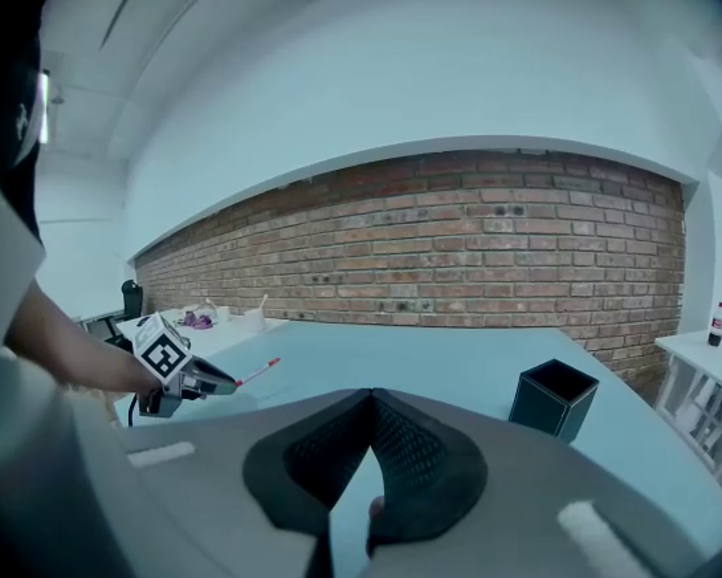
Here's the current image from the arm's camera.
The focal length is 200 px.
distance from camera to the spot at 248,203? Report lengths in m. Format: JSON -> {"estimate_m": 1.000}
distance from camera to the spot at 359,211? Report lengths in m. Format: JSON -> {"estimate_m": 0.782}
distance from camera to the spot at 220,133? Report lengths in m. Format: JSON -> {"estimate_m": 0.849}
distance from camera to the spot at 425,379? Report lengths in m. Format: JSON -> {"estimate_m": 0.418}
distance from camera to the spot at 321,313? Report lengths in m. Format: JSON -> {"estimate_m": 0.924}
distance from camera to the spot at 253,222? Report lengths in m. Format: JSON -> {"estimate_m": 1.003}
